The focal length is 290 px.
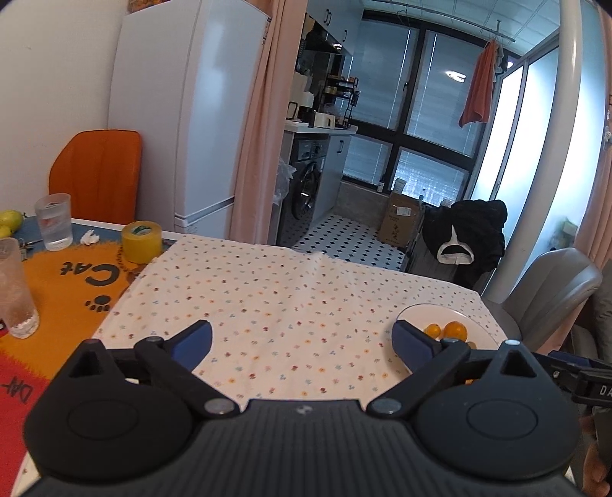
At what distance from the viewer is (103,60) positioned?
769 millimetres

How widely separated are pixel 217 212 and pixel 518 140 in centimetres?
192.3

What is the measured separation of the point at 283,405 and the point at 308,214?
88.33 inches

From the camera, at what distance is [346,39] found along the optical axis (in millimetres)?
1985

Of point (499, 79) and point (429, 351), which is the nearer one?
point (429, 351)

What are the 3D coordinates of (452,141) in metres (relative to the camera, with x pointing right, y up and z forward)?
(1.469, 1.123, 2.363)

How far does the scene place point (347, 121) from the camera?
101.89 inches

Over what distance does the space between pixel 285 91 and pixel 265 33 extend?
0.300 metres

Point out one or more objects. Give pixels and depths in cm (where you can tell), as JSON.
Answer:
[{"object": "orange mat", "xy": [77, 279], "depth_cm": 37.8}, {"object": "glass", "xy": [54, 222]}, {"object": "yellow tape roll", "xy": [140, 242], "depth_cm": 44.7}]

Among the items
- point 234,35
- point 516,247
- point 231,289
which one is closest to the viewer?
point 231,289

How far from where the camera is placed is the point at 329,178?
2501 millimetres

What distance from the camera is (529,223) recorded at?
1041mm

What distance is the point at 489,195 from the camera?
1.802m

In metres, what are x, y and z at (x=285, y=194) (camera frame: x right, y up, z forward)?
(-0.102, 0.361, 1.651)

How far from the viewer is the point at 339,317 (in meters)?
0.449

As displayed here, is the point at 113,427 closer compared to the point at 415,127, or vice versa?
the point at 113,427

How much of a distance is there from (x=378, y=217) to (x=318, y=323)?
256.4cm

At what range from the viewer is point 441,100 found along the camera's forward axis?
7.383ft
